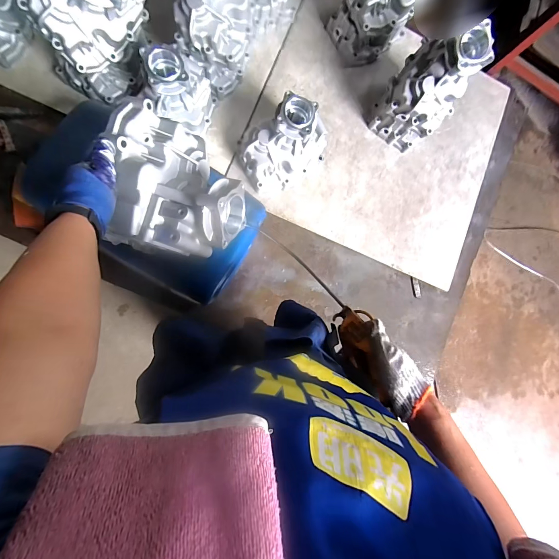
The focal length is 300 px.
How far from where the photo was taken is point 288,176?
2.899ft

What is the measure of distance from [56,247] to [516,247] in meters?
1.904

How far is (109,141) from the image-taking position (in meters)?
0.446

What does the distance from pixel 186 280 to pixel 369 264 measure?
1.878 feet

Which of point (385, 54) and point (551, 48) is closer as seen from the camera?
point (385, 54)

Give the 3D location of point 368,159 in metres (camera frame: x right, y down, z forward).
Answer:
(0.285, -0.383, 0.968)

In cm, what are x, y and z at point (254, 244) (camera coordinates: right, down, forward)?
(-7.4, -10.5, 90.6)

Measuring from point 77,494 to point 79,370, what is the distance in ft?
0.467

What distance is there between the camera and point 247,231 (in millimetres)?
672

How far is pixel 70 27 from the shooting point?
0.660m

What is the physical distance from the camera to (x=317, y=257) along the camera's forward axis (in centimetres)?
94.1

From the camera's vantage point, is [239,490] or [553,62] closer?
[239,490]

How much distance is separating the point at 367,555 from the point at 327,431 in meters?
0.062

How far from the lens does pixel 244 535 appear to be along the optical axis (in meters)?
0.113

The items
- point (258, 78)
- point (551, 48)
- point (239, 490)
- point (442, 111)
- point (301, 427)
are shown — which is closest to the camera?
point (239, 490)

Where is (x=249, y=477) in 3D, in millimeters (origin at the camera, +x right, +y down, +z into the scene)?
(-13, 84, 130)

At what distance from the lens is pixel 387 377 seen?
0.394 meters

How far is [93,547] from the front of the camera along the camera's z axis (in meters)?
0.102

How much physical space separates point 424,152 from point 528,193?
3.059 ft

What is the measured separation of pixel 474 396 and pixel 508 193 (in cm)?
101.3

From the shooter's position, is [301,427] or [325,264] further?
[325,264]

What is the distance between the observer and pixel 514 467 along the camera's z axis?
4.904 feet

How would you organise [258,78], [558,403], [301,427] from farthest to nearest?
[558,403], [258,78], [301,427]
